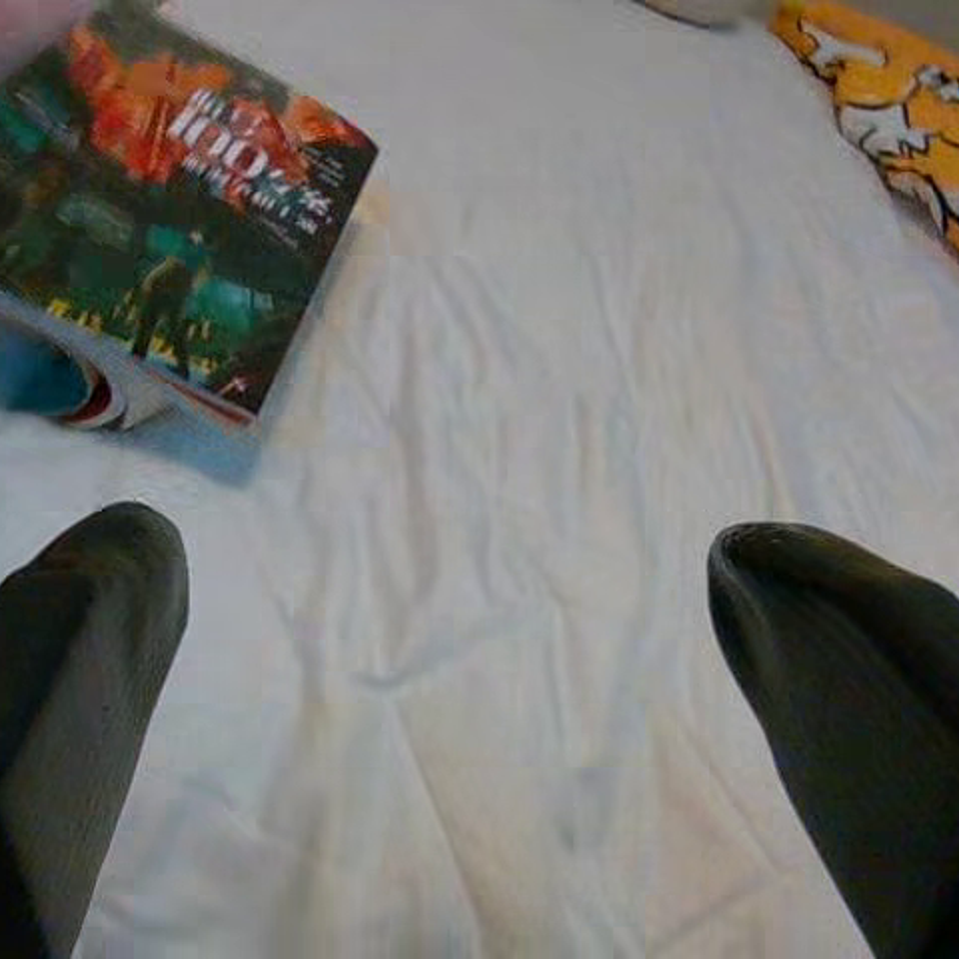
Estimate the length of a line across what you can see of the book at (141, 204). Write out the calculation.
Real size ≈ 15.8 cm
Endpoints: (12, 75), (286, 349)
Size in the image = sqrt((286 - 12)^2 + (349 - 75)^2) = 387 px
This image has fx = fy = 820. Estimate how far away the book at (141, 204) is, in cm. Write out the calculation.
Distance from the camera = focal length * real size / size in the image = 820 * 15.8 / 387 = 33.5 cm
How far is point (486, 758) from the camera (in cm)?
28.2
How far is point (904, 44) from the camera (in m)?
1.041
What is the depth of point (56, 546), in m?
0.085
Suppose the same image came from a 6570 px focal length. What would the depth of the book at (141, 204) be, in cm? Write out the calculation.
Distance from the camera = focal length * real size / size in the image = 6570 * 15.8 / 387 = 268.2 cm
